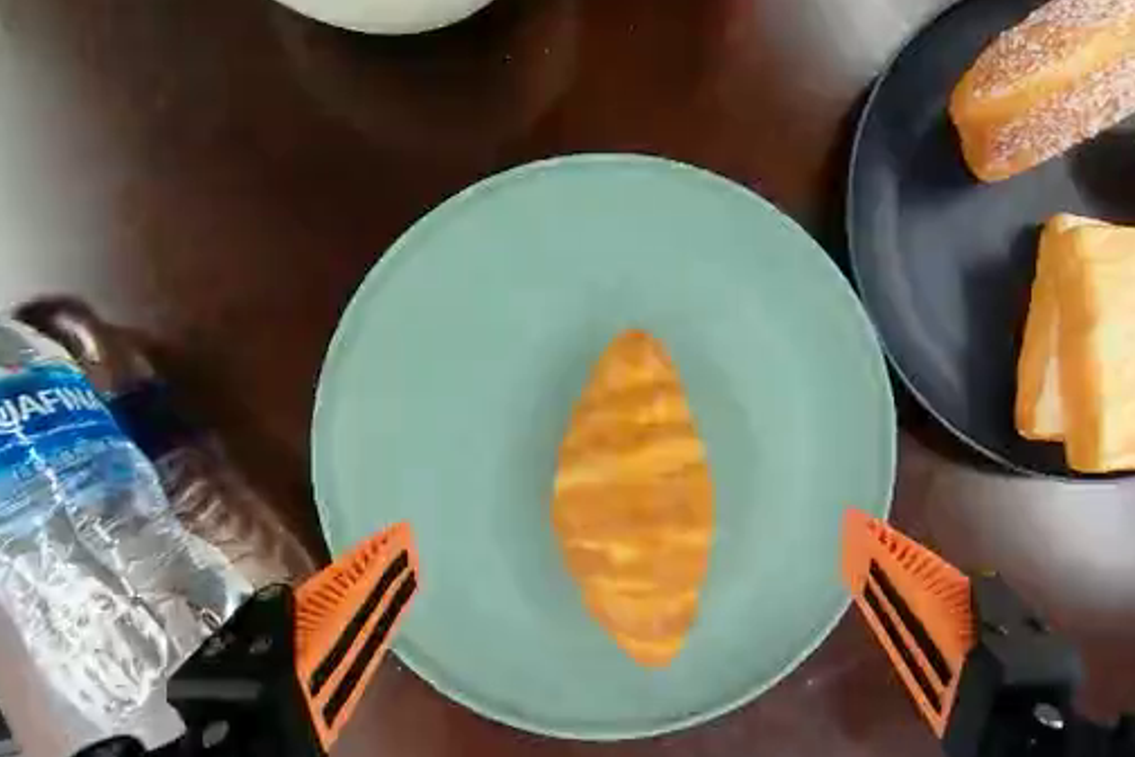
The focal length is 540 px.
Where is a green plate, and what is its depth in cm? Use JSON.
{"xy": [469, 341], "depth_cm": 24.0}
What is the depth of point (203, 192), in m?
0.239
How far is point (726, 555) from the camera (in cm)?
25.2
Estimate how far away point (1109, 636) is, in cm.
27.7
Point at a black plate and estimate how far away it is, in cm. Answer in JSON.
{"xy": [940, 239], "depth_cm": 26.9}
